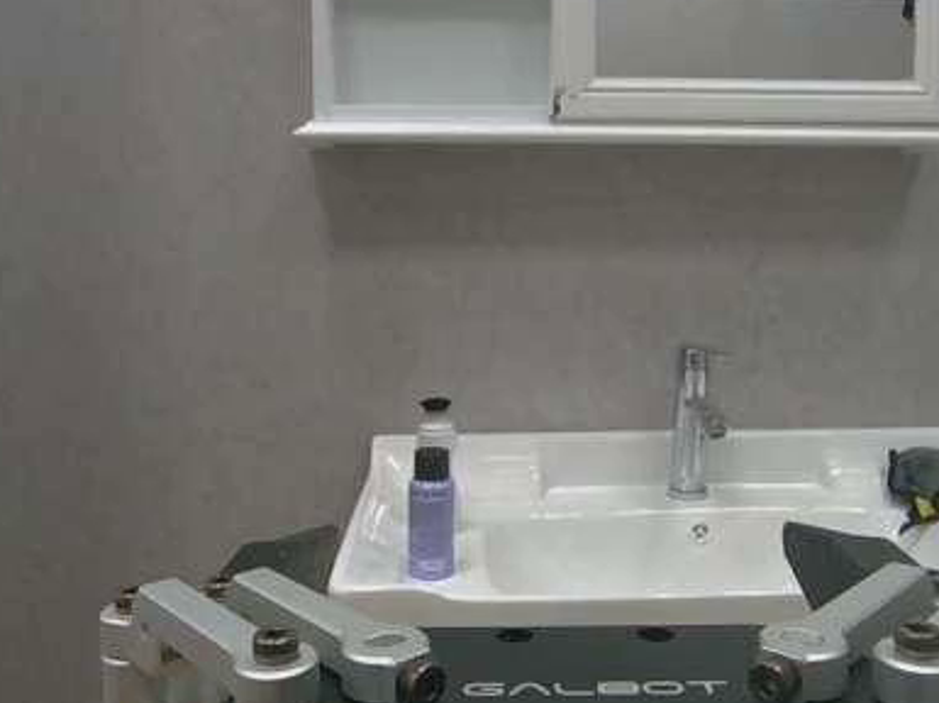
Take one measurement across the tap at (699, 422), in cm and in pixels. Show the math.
Real size ≈ 18.9 cm
Endpoints: (694, 498), (705, 347)
Apparent size = √((705 - 694)² + (498 - 347)²) = 151 px
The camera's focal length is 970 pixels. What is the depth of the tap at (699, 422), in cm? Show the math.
Depth = focal length · real size / apparent size = 970 · 18.9 / 151 = 121.4 cm
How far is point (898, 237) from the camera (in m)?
1.24
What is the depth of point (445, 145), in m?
1.19
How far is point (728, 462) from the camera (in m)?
1.23
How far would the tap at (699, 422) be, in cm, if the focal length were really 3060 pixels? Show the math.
Depth = focal length · real size / apparent size = 3060 · 18.9 / 151 = 383.0 cm
